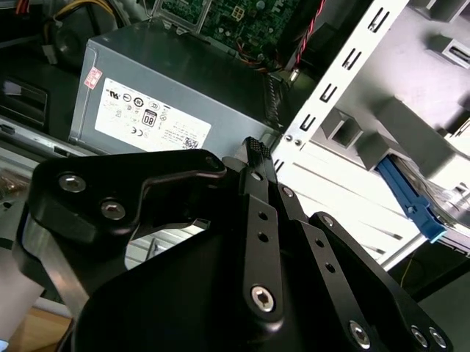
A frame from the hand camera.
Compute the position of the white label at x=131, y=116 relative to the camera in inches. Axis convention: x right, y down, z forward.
(-2.9, -1.6, 8.2)

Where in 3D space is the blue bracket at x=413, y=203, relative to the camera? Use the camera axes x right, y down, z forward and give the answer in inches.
(6.8, 1.1, 10.8)

